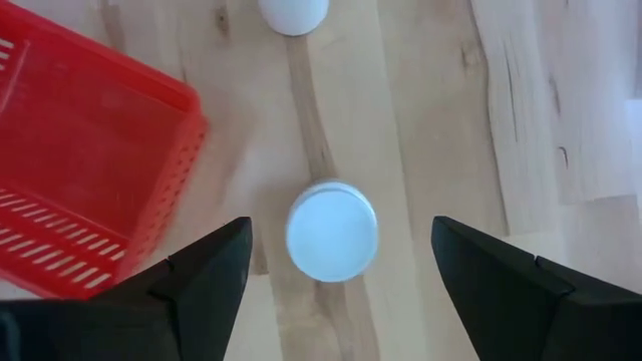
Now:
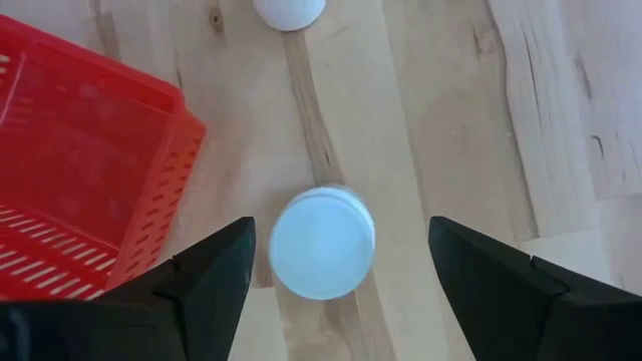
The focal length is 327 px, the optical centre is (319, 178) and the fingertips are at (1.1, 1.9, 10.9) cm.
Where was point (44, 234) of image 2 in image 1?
[47, 219]
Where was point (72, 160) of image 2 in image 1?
[76, 148]
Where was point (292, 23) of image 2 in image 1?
[295, 29]
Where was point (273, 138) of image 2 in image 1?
[272, 135]
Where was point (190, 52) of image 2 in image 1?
[195, 50]
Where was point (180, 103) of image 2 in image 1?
[196, 103]
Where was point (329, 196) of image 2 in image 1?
[340, 190]
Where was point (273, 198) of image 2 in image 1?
[272, 190]
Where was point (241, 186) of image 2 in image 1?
[240, 178]
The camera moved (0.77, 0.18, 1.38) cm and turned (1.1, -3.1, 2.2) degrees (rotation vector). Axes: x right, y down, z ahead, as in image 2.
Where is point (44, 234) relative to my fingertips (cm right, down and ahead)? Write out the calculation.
In image 1: (47, 219)
Lens distortion: small
Without the rotation = (47, 219) rotated by (-1.1, 3.1, -2.2) degrees = (77, 233)
Shift in x = 77 - 44 = 33 px
Pixels from centre = 77 - 319 = -242 px
Depth = (focal length * move right - pixels from centre * move ahead) / shift = (327 * 0.77 - (-242) * 1.38) / 33 = (251.79 - (-333.96)) / 33 = 585.75 / 33 = 17.8 cm
Right of the camera: about -15.2 cm
Down from the camera: about 3.1 cm
Offset = (right, down, depth) - fingertips = (-15.2, 3.1, 17.8) - (1.1, 1.9, 10.9) = (-16.3, 1.2, 6.9) cm
Between the fingers? no
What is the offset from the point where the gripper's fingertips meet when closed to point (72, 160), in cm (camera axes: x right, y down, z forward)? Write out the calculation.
In image 1: (76, 148)
Lens distortion: small
Without the rotation = (76, 148) rotated by (-1.1, 3.1, -2.2) degrees = (102, 164)
Shift in x = 102 - 72 = 30 px
Pixels from centre = 102 - 319 = -217 px
Depth = (focal length * move right - pixels from centre * move ahead) / shift = (327 * 0.77 - (-217) * 1.38) / 30 = (251.79 - (-299.46)) / 30 = 551.25 / 30 = 18.4 cm
Right of the camera: about -14.1 cm
Down from the camera: about -1.0 cm
Offset = (right, down, depth) - fingertips = (-14.1, -1.0, 18.4) - (1.1, 1.9, 10.9) = (-15.2, -2.9, 7.5) cm
Between the fingers? no
